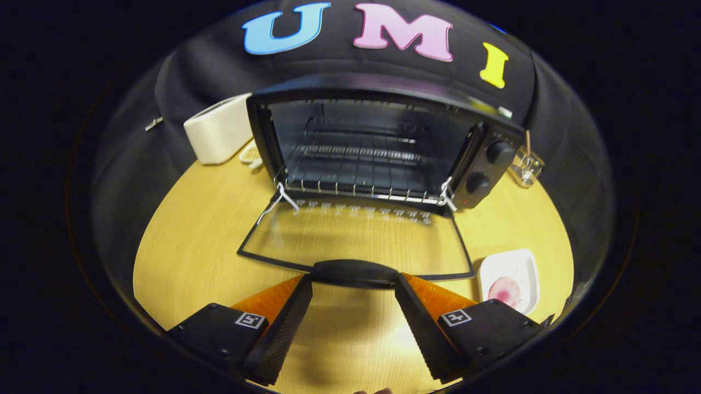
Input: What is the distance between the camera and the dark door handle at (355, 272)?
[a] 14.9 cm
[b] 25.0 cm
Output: [a] 14.9 cm
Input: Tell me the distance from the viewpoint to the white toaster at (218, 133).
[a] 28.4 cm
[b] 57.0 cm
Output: [a] 28.4 cm
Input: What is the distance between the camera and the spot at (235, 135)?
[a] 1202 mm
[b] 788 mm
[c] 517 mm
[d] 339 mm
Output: [d] 339 mm
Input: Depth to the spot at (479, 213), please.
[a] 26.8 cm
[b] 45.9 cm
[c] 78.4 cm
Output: [a] 26.8 cm
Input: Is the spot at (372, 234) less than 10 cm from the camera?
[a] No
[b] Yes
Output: [a] No
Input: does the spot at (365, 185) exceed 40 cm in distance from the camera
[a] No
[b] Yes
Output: [a] No
